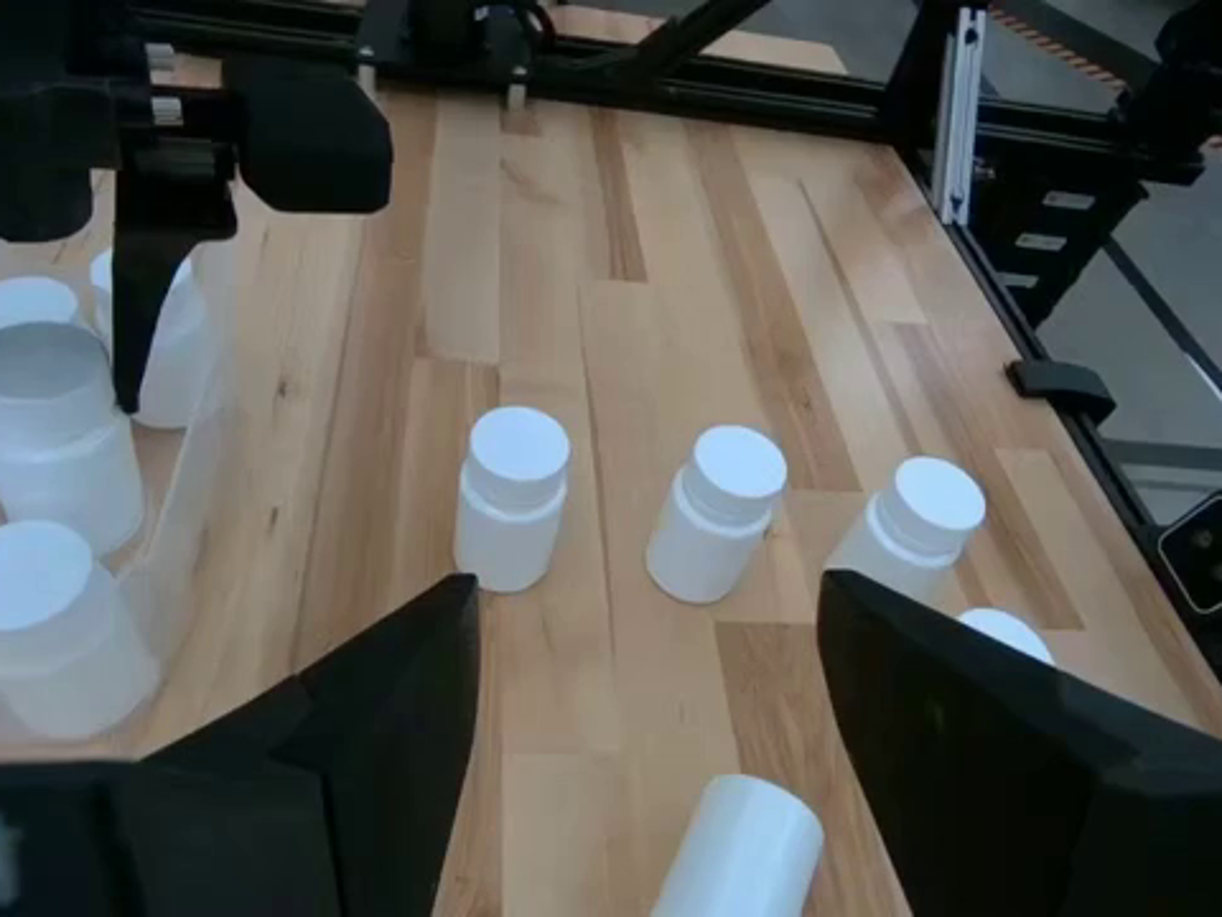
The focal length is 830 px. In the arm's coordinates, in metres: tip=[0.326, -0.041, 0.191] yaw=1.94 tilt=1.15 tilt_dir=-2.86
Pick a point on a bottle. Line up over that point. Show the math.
Bottle: pixel (726, 485)
Spot straight below the gripper: below the picture
Error right in the picture: about 0.062 m
Error up in the picture: about 0.142 m
Picture right, in the arm's axes = (cos(yaw), sin(yaw)) = (cos(1.94), sin(1.94)) = (-0.361, 0.933)
Picture up, in the arm's axes = (-sin(yaw), cos(yaw)) = (-0.933, -0.361)
Move = error right * picture right + error up * picture up = 0.062 * (-0.361, 0.933) + 0.142 * (-0.933, -0.361) = (-0.155, 0.007) m
Goal = tip + move = (0.326, -0.041) + (-0.155, 0.007) = (0.171, -0.034) m
Length of the move = sqrt((-0.155)^2 + 0.007^2) = 0.155 m
Lined up before the move (within 0.02 m)? 0.155 >= 0.02, so no
